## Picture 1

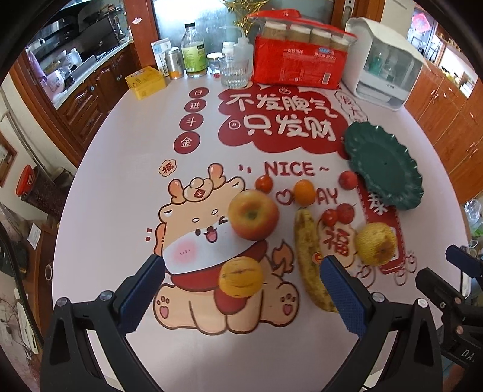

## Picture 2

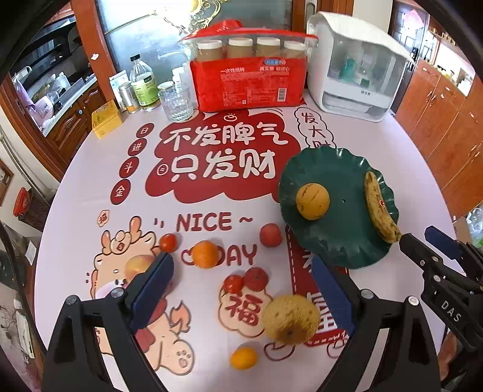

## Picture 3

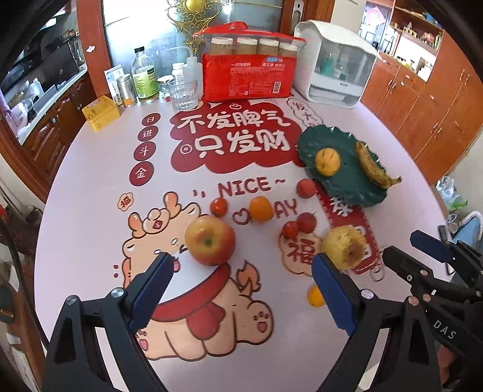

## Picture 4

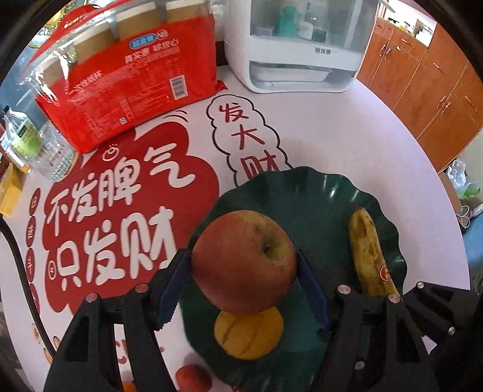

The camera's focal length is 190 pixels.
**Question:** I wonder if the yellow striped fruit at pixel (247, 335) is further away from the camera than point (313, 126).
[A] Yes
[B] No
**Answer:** B

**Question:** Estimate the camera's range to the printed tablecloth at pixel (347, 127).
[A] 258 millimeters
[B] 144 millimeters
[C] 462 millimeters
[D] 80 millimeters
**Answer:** A

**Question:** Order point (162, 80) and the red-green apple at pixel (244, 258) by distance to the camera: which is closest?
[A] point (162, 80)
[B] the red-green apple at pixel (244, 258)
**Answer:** B

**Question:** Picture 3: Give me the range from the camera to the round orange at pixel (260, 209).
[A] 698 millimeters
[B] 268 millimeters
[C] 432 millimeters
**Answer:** B

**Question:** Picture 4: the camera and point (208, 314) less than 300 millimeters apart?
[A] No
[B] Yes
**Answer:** B

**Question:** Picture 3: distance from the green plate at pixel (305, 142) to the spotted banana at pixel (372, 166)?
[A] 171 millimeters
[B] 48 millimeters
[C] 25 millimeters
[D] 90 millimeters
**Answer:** A

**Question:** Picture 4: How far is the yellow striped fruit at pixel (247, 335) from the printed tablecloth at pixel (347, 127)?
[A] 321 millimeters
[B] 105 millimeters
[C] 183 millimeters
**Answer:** A

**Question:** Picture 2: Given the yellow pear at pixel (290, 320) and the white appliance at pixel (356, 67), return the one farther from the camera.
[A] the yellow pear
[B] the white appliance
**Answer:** B

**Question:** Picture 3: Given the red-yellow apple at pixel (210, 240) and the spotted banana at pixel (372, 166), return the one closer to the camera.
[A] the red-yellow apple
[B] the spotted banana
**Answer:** A

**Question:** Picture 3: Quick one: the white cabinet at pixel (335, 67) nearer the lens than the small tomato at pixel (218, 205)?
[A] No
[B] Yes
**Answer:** A

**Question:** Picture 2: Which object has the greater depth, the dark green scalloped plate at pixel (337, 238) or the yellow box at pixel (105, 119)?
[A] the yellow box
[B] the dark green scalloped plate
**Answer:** A

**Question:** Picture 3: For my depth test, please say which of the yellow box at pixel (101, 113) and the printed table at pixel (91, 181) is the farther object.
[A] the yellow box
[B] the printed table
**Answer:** A

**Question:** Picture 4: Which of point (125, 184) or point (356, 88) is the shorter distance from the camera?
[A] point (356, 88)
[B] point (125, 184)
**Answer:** B

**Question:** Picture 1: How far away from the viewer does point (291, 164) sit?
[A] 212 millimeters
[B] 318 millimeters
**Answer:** B

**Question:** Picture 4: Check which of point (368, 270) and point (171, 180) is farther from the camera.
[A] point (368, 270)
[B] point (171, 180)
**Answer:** B

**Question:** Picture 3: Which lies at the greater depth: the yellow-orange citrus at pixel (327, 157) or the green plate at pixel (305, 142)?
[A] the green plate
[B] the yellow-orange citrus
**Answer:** A

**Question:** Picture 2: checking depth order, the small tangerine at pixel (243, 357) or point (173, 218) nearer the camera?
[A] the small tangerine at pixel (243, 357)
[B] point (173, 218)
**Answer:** A

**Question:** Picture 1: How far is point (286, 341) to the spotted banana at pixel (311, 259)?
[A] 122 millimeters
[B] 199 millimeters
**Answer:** A

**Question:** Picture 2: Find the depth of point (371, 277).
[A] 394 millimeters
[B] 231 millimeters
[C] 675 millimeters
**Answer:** B

